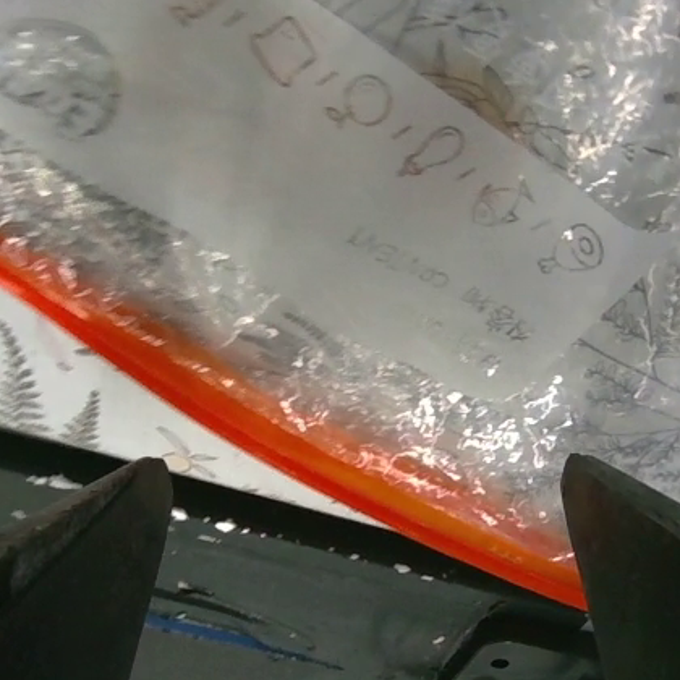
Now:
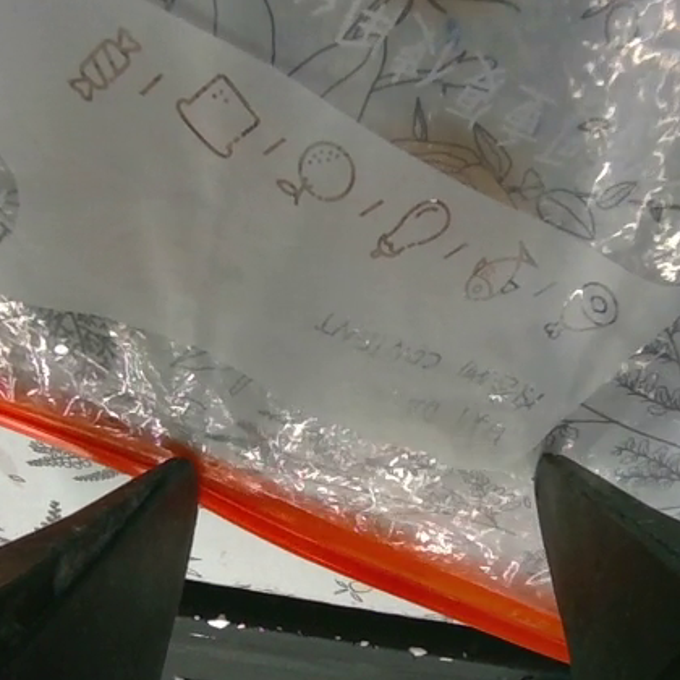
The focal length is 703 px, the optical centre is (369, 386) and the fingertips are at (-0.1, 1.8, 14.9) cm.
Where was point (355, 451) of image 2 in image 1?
[365, 364]
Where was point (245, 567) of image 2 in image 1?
[254, 472]
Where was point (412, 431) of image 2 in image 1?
[416, 348]
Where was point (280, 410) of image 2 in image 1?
[304, 321]
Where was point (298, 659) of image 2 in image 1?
[293, 569]
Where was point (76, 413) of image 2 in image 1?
[125, 311]
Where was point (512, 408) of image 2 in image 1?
[507, 339]
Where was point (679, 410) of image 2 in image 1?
[642, 337]
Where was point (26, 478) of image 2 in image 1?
[73, 366]
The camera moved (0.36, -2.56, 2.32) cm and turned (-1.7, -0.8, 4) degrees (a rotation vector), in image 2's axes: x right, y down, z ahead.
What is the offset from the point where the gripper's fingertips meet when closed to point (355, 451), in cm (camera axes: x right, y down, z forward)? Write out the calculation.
Same point in image 1: (365, 364)
Lens distortion: small
Without the rotation = (365, 364) rotated by (1.7, 0.8, -4) degrees = (373, 343)
Shift in y = 343 - 451 = -108 px
Pixels from centre = 343 - 386 = -43 px
Depth = (focal length · move down - pixels from centre · move ahead) / shift = (703 · (-2.56) - (-43) · 2.32) / (-108) = (-1799.68 - (-99.76)) / (-108) = -1699.92 / (-108) = 15.7 cm
Right of the camera = (x - centre x) · depth / focal length = (355 - 369) · 15.7 / 703 = -0.3 cm
Down from the camera = (y - centre y) · depth / focal length = (451 - 386) · 15.7 / 703 = 1.5 cm
From the fingertips = (right, down, depth) - fingertips = (-0.3, 1.5, 15.7) - (-0.1, 1.8, 14.9) = (-0.2, -0.3, 0.8) cm
Between the fingers? maybe
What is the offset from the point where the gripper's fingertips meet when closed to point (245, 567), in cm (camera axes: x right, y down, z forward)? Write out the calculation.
Same point in image 1: (254, 472)
Lens distortion: small
Without the rotation = (254, 472) rotated by (1.7, 0.8, -4) degrees = (270, 458)
Shift in y = 458 - 567 = -109 px
Pixels from centre = 458 - 386 = 72 px
Depth = (focal length · move down - pixels from centre · move ahead) / shift = (703 · (-2.56) - 72 · 2.32) / (-109) = (-1799.68 - 167.04) / (-109) = -1966.72 / (-109) = 18.0 cm
Right of the camera = (x - centre x) · depth / focal length = (245 - 369) · 18.0 / 703 = -3.2 cm
Down from the camera = (y - centre y) · depth / focal length = (567 - 386) · 18.0 / 703 = 4.6 cm
From the fingertips = (right, down, depth) - fingertips = (-3.2, 4.6, 18.0) - (-0.1, 1.8, 14.9) = (-3.1, 2.8, 3.1) cm
Between the fingers? no
